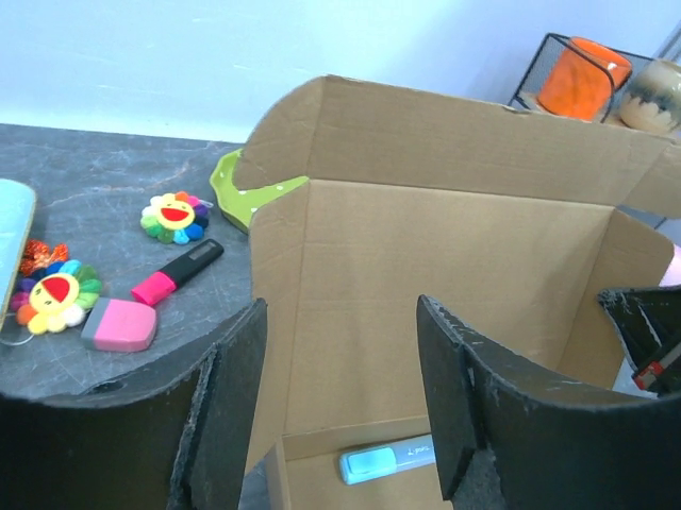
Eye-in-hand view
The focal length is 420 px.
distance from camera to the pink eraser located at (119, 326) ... 0.355 meters
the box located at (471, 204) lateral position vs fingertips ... right: 0.085 meters
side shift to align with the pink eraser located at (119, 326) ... left: 0.193 meters
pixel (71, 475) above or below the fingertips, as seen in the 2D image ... below
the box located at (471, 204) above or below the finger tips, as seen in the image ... above
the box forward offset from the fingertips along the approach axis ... 0.122 meters
